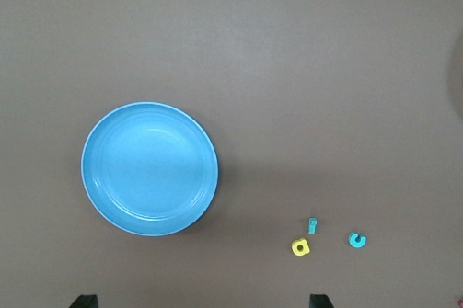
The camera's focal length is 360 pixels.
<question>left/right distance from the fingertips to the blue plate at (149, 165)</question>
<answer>Left by 107 millimetres</answer>
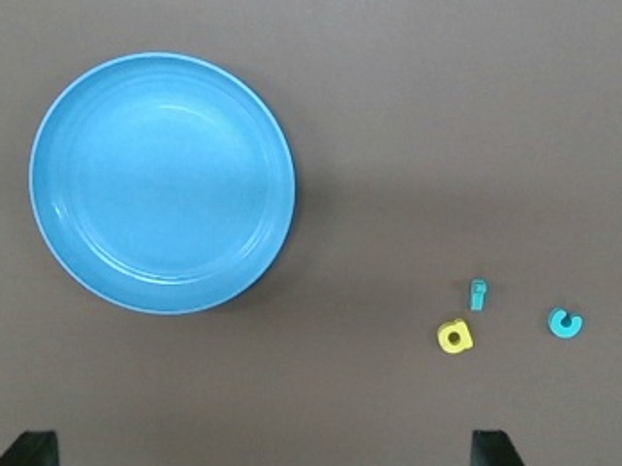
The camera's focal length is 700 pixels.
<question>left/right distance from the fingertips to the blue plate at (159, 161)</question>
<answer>Left by 107 millimetres</answer>
